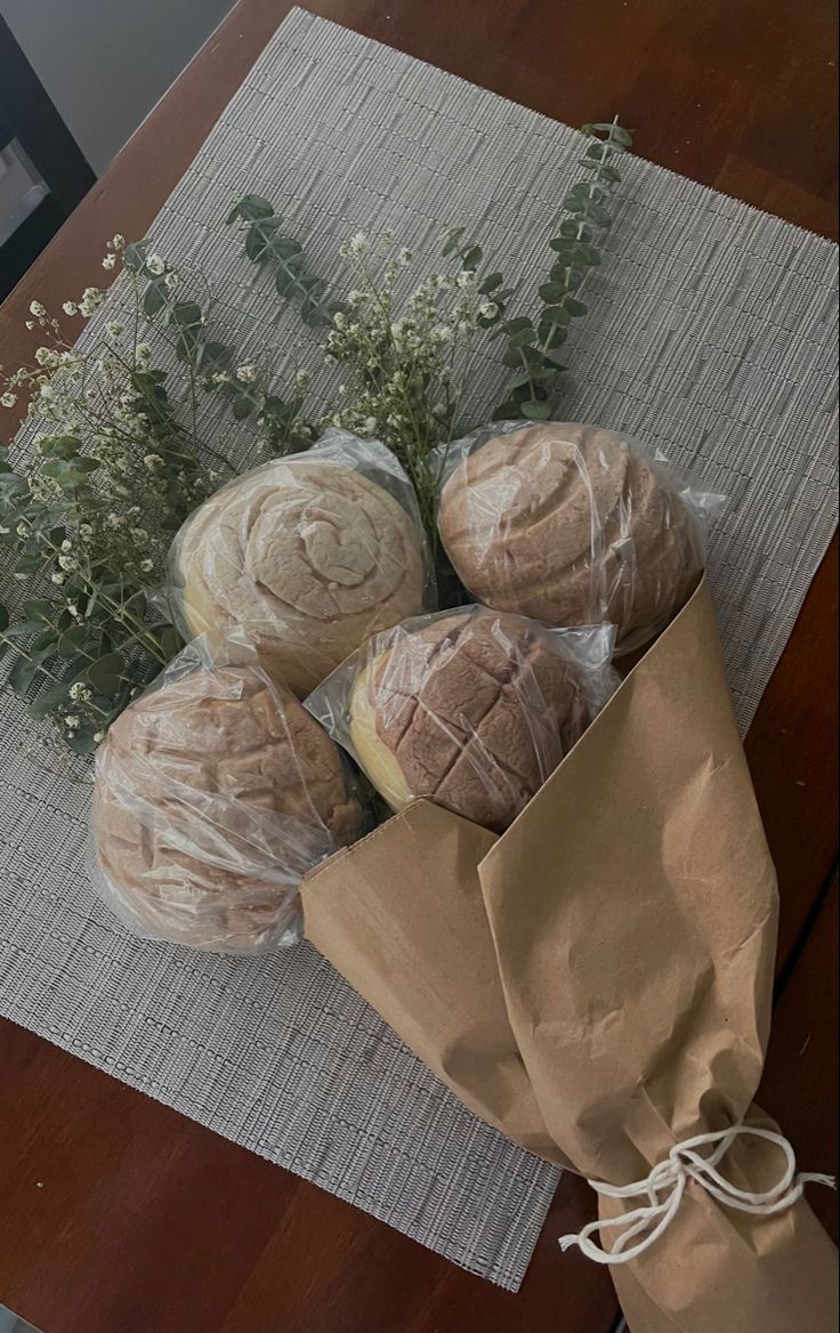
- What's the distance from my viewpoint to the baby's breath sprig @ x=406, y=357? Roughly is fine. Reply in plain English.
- From the viewpoint of this photo, the baby's breath sprig @ x=406, y=357 is 69 cm away.
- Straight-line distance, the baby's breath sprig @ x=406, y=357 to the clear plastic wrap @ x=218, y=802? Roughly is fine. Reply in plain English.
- The distance of the baby's breath sprig @ x=406, y=357 from the clear plastic wrap @ x=218, y=802 is about 21 cm.
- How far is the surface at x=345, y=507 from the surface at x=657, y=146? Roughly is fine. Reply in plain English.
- The estimated distance from the surface at x=657, y=146 to the surface at x=345, y=507 is 26 cm.
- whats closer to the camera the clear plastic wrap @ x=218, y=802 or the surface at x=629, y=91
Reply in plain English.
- Comparing how far the clear plastic wrap @ x=218, y=802 and the surface at x=629, y=91 are from the camera, the nearer is the clear plastic wrap @ x=218, y=802.
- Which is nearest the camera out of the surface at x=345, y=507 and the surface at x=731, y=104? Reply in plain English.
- Between the surface at x=345, y=507 and the surface at x=731, y=104, the one that comes first in depth is the surface at x=345, y=507.
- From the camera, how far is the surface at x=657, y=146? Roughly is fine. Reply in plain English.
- The camera sees the surface at x=657, y=146 at a depth of 76 cm.
